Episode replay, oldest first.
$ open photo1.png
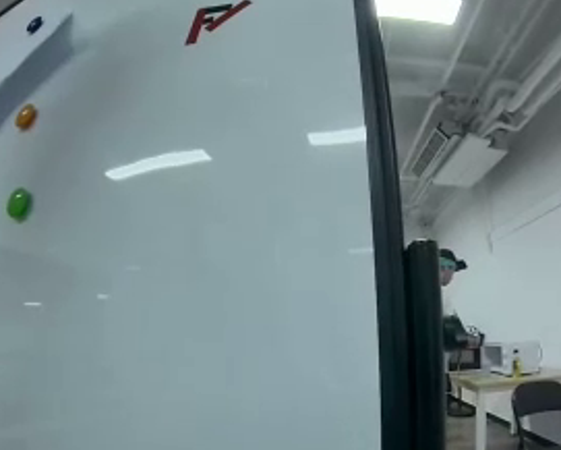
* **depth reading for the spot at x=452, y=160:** 128.0 inches
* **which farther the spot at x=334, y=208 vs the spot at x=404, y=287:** the spot at x=334, y=208
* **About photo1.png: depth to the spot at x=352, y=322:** 7.5 inches
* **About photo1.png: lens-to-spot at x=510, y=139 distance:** 120.7 inches
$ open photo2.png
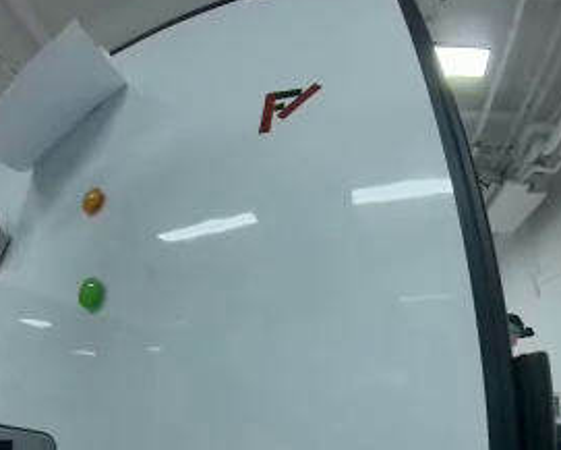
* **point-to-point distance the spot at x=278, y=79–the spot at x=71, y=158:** 12.7 inches
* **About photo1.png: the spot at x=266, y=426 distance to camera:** 7.0 inches
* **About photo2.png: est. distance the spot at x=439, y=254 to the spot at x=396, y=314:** 2.1 inches
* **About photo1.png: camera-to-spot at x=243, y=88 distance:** 10.8 inches
